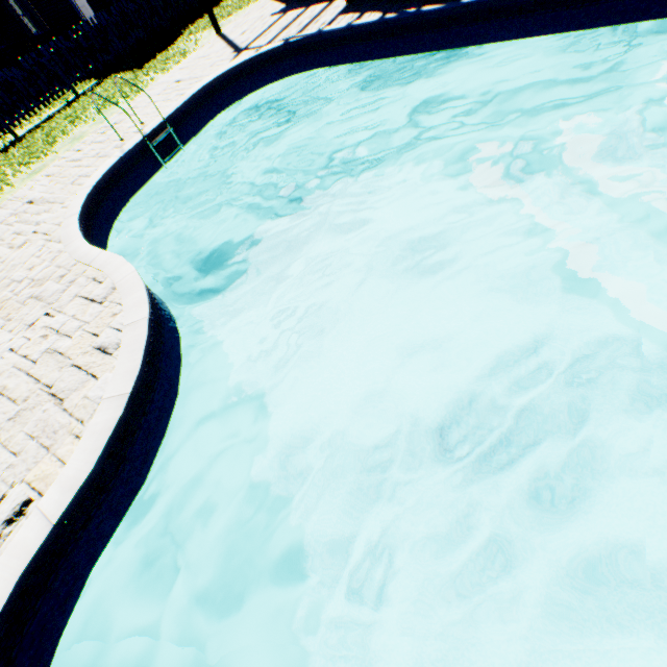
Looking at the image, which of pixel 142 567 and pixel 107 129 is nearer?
pixel 142 567

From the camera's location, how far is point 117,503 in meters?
3.21

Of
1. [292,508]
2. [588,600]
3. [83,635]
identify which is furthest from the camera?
[292,508]

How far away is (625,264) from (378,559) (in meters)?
5.55

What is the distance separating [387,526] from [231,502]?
224 cm

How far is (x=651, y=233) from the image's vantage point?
523cm

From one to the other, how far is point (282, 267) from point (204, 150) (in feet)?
13.3

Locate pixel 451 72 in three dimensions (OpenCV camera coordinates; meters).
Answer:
(2.63, -5.79, 7.40)

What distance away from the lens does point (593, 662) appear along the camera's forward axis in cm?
319

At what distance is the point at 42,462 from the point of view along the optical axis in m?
3.12

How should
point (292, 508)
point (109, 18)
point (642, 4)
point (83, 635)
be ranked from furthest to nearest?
point (109, 18)
point (642, 4)
point (292, 508)
point (83, 635)

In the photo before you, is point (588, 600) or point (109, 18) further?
point (109, 18)

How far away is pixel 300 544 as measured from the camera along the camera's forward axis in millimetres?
4414

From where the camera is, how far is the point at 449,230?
22.2 ft

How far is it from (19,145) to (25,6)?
14.6 metres

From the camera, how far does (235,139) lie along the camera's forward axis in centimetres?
927

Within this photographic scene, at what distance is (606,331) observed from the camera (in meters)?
4.84

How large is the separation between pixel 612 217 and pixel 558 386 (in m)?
3.26

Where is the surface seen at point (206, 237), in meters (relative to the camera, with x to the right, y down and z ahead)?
(-3.45, -2.63, 9.09)

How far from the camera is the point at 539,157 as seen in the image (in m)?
6.88

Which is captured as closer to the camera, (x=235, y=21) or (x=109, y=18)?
(x=235, y=21)

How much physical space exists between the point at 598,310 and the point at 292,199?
7.21 m

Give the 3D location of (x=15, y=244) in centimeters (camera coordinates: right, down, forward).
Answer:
(-577, -162, 605)
